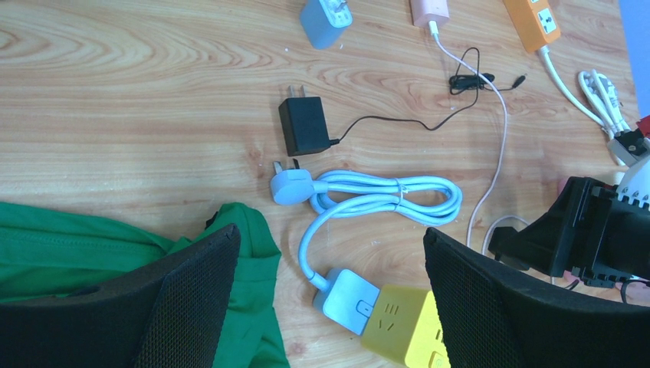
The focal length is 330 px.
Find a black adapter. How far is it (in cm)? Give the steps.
Pixel: (307, 141)
Edge pixels: (299, 97), (310, 153)
Apparent size = √((310 - 299)² + (153 - 97)²) = 57 px
Physical size ≈ 5.1 cm
Distance from the camera = focal length × physical size / apparent size = 330 × 5.1 / 57 = 29.5 cm
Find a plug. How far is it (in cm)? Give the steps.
Pixel: (346, 300)
Edge pixels: (335, 321), (359, 276)
Apparent size = √((359 - 335)² + (321 - 276)²) = 51 px
Physical size ≈ 4.3 cm
Distance from the camera = focal length × physical size / apparent size = 330 × 4.3 / 51 = 27.8 cm
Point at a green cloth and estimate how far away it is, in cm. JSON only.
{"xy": [66, 251], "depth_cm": 21.8}
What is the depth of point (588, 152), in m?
0.55
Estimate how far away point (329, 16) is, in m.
0.30
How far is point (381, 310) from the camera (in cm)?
28.4
